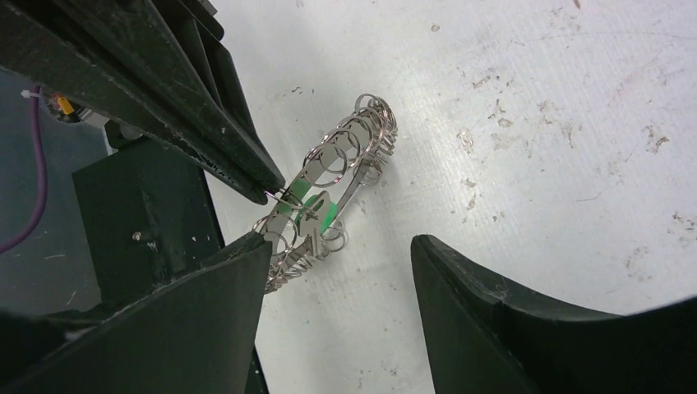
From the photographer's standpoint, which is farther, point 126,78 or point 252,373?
point 252,373

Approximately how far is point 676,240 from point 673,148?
67mm

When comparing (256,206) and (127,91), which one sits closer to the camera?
(127,91)

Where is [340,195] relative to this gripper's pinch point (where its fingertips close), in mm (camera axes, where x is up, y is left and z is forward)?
(19, 1, 147)

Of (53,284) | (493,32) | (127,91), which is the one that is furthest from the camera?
(53,284)

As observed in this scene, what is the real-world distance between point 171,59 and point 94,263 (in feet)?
1.03

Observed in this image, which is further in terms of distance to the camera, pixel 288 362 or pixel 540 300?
pixel 288 362

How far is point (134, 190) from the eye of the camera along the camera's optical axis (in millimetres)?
341

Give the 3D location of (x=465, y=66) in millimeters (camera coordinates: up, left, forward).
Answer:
(107, -99, 293)

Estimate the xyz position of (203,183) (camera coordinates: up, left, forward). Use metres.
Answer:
(0.012, 0.132, 0.331)

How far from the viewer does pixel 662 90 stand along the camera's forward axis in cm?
26.2

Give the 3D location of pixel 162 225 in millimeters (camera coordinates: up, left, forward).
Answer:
(-27, 172, 332)

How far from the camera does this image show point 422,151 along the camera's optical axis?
11.53 inches

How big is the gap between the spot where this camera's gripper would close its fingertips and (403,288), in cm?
15.4

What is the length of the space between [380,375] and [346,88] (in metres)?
0.24

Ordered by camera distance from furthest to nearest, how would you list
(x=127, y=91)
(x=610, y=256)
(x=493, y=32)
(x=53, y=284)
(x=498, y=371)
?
(x=53, y=284), (x=493, y=32), (x=610, y=256), (x=127, y=91), (x=498, y=371)

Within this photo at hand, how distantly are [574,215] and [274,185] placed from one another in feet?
0.78

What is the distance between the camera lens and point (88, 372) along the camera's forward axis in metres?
0.05

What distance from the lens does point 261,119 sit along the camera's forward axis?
325 millimetres

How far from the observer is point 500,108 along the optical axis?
0.28 metres

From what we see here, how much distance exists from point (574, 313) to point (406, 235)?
22.5 centimetres

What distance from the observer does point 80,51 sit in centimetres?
10.6

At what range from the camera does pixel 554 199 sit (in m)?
0.27

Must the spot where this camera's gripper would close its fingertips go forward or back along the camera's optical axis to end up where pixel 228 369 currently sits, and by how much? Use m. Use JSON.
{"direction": "back", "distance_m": 0.051}

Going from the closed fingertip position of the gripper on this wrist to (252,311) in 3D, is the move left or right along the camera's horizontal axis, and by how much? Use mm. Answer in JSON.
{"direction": "left", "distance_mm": 30}

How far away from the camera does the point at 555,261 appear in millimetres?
265
